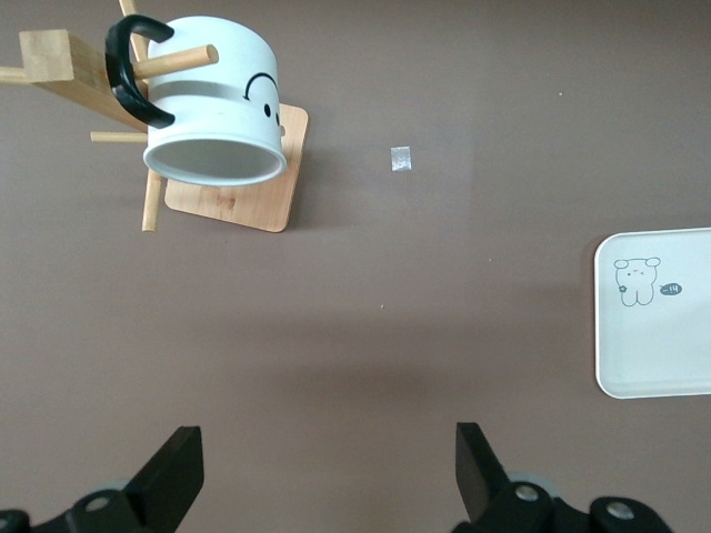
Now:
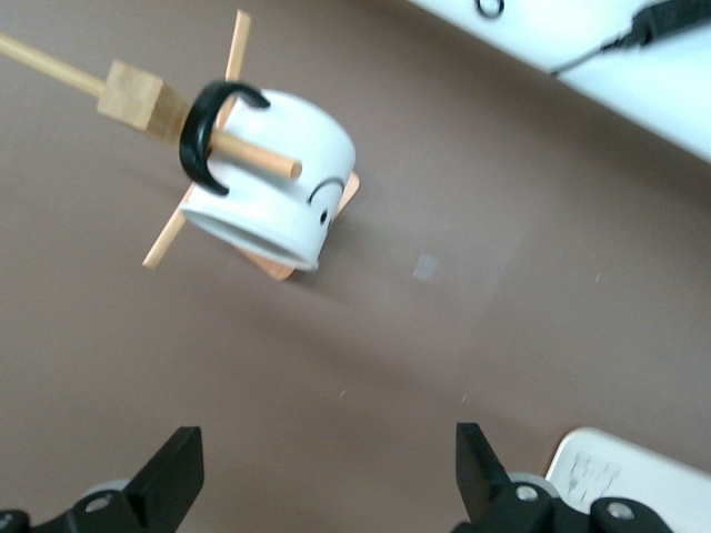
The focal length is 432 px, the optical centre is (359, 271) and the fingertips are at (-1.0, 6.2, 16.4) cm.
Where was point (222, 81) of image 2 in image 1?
[122, 19]
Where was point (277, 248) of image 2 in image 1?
[242, 160]
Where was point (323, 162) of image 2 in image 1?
[244, 59]
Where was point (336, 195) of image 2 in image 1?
[271, 90]
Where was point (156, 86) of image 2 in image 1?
[63, 36]
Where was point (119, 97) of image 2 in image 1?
[38, 61]
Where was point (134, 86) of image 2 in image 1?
[46, 45]
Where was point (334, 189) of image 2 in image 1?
[267, 82]
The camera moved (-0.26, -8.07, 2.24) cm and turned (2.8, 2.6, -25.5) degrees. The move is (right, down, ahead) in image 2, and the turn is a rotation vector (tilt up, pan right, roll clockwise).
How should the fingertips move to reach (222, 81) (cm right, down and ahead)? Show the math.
Match in image 1: (122, 19)
Lens distortion: small
Without the rotation = (122, 19) rotated by (-2.8, -2.6, 25.5) degrees = (232, -38)
Disparity in y = -38 - 81 = -119 px
Pixels from centre = -38 - 271 = -309 px
Depth = (focal length * move down - pixels from centre * move ahead) / disparity = (432 * (-8.07) - (-309) * 2.24) / (-119) = (-3486.24 - (-692.16)) / (-119) = -2794.08 / (-119) = 23.5 cm
Right of the camera = (x - centre x) * depth / focal length = (222 - 359) * 23.5 / 432 = -7.5 cm
Down from the camera = (y - centre y) * depth / focal length = (81 - 271) * 23.5 / 432 = -10.3 cm
Offset = (right, down, depth) - fingertips = (-7.5, -10.3, 23.5) - (-1.0, 6.2, 16.4) = (-6.5, -16.5, 7.1) cm
Would the fingertips close on that exact spot? no
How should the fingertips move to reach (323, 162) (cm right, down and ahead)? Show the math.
Match in image 1: (244, 59)
Lens distortion: small
Without the rotation = (244, 59) rotated by (-2.8, -2.6, 25.5) degrees = (323, 50)
Disparity in y = 50 - 162 = -112 px
Pixels from centre = 50 - 271 = -221 px
Depth = (focal length * move down - pixels from centre * move ahead) / disparity = (432 * (-8.07) - (-221) * 2.24) / (-112) = (-3486.24 - (-495.04)) / (-112) = -2991.2 / (-112) = 26.7 cm
Right of the camera = (x - centre x) * depth / focal length = (323 - 359) * 26.7 / 432 = -2.2 cm
Down from the camera = (y - centre y) * depth / focal length = (162 - 271) * 26.7 / 432 = -6.7 cm
Offset = (right, down, depth) - fingertips = (-2.2, -6.7, 26.7) - (-1.0, 6.2, 16.4) = (-1.2, -12.9, 10.3) cm
Would the fingertips close on that exact spot? no
